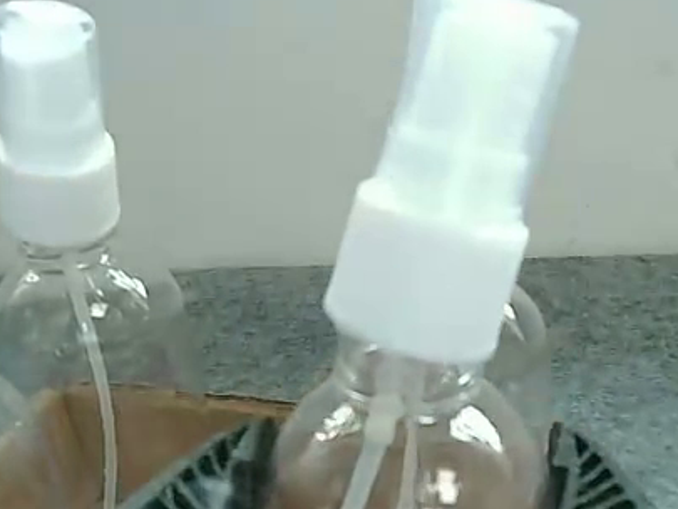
(1) Can you see whether pixel (x=71, y=161) or pixel (x=263, y=185) is farther from the camera?
Solution: pixel (x=263, y=185)
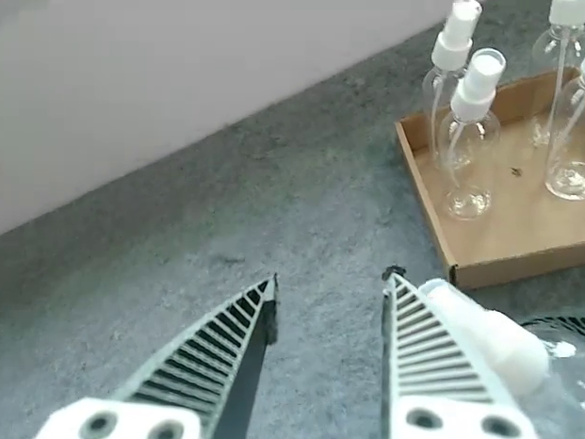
(2) Can you see whether pixel (x=124, y=124) or pixel (x=439, y=52) is farther from the camera?
Solution: pixel (x=124, y=124)
